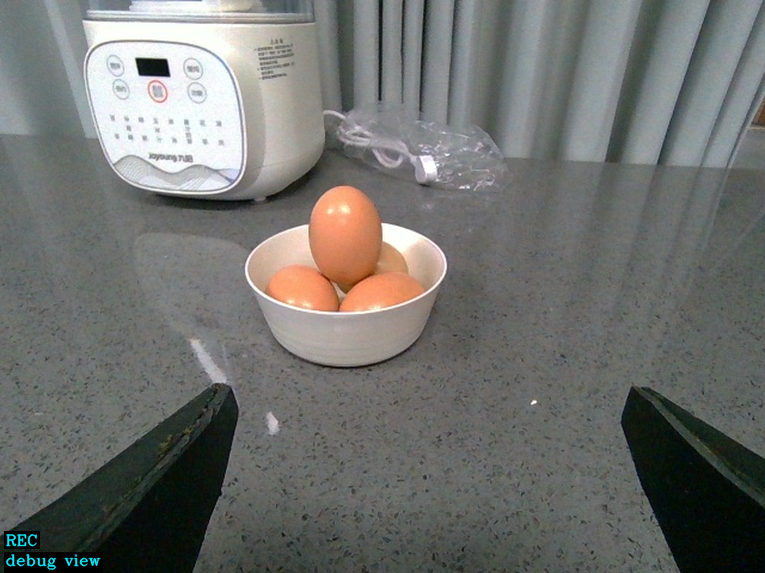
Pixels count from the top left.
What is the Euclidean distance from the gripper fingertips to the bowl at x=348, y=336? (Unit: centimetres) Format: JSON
{"result_cm": 15.2}
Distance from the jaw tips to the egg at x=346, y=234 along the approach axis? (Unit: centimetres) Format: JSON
{"result_cm": 17.0}
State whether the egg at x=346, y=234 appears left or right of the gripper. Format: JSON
{"result": "left"}
